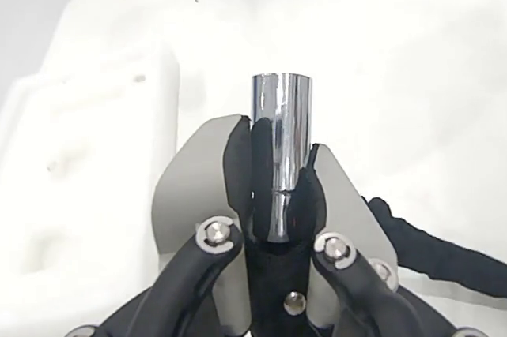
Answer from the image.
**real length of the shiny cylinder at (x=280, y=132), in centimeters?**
5.3

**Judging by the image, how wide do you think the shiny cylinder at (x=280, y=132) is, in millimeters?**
17

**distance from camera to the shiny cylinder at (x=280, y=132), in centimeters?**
11.5

